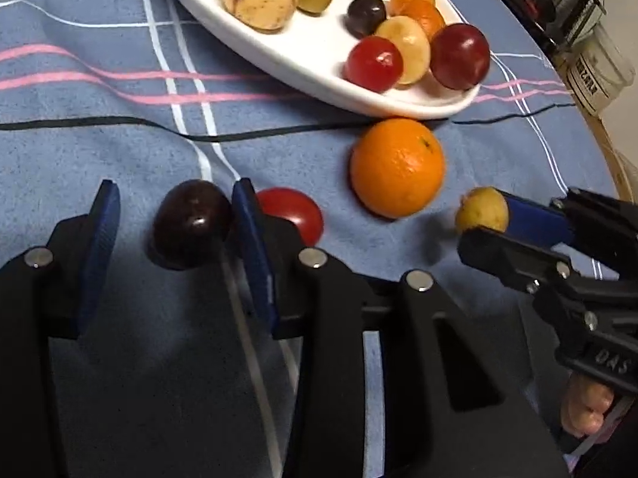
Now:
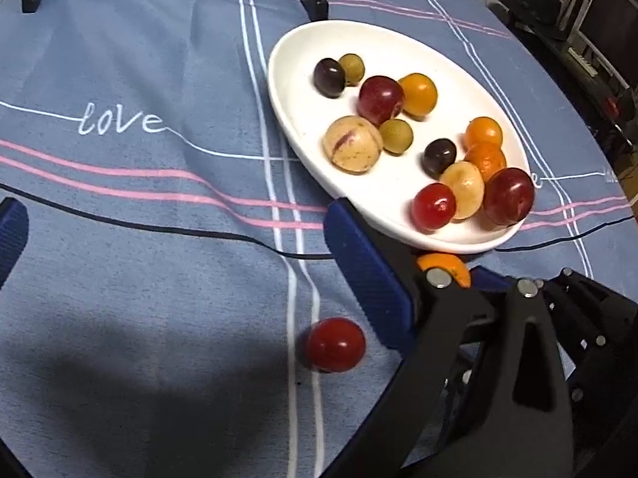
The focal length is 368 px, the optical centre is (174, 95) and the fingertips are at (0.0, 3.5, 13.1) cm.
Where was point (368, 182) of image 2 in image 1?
[285, 40]
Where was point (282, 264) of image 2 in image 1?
[189, 150]
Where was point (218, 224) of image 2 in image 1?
[93, 105]
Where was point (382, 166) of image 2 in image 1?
[297, 26]
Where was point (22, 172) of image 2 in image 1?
out of view
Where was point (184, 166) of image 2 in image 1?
[43, 39]
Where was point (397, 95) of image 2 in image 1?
out of view
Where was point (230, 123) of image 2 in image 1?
out of view
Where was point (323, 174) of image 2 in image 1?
[226, 28]
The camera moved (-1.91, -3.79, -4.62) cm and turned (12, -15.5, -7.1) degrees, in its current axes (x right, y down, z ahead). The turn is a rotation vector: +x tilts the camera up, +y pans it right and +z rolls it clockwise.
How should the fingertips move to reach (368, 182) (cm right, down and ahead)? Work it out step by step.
Same point in image 1: (285, 40)
Lens distortion: too large to triangulate
Estimated depth: about 21.8 cm
Right of the camera: about 13.1 cm
Down from the camera: about 5.9 cm
From the fingertips = (right, down, depth) - fingertips = (13.1, 5.9, 21.8) - (0.0, 3.5, 13.1) = (13.1, 2.4, 8.7) cm
Between the fingers? no
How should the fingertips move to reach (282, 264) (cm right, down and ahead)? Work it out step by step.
Same point in image 1: (189, 150)
Lens distortion: too large to triangulate
Estimated depth: about 17.4 cm
Right of the camera: about 5.7 cm
Down from the camera: about 9.0 cm
From the fingertips = (right, down, depth) - fingertips = (5.7, 9.0, 17.4) - (0.0, 3.5, 13.1) = (5.7, 5.5, 4.3) cm
Between the fingers? no
